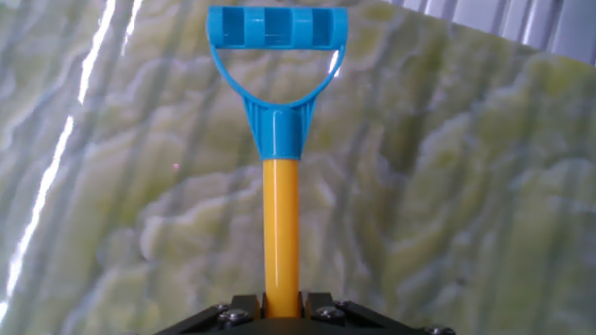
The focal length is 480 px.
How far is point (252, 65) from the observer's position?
1.223 ft

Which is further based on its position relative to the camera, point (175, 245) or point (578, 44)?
point (578, 44)

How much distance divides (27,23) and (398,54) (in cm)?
29.1

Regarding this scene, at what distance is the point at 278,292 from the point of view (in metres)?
0.16

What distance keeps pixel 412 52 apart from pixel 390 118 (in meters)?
0.06

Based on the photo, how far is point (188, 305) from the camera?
0.35 m

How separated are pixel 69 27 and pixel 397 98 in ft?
0.86

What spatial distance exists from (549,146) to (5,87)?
41.6cm

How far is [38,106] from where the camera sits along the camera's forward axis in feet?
1.20

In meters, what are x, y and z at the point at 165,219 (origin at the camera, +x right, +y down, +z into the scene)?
(-0.099, 0.039, 0.357)

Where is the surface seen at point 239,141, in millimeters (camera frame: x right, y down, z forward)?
(-44, -19, 365)

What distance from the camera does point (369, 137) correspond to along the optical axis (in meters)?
0.37

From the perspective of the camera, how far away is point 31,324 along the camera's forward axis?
0.35 m

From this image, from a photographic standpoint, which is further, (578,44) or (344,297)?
(578,44)

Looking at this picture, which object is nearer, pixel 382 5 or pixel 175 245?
pixel 175 245

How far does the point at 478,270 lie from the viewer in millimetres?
355

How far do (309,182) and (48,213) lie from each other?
0.20 meters

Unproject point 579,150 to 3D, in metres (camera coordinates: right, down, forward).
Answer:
(0.211, -0.013, 0.366)

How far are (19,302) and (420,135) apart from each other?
321 millimetres

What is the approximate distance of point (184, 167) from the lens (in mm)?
362

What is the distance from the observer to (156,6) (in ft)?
1.24
